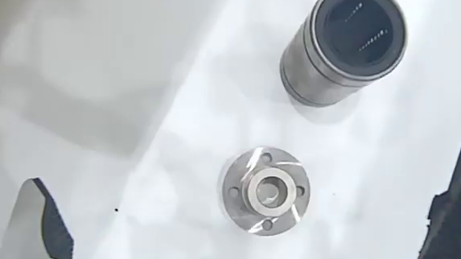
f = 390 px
3.9 inches wide hole, the small round flange at [264, 191] pass or not -> Yes
